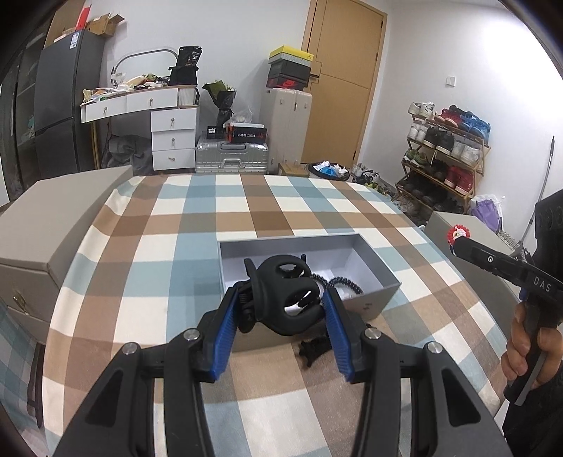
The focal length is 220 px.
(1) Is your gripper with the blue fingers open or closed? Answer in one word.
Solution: Open
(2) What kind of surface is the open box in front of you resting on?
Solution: A cloth-covered table
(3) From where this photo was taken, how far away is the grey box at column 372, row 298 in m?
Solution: Roughly 0.20 m.
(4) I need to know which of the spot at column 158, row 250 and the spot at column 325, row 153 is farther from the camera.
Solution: The spot at column 325, row 153, by depth.
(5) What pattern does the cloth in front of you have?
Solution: Checks in brown, blue and white
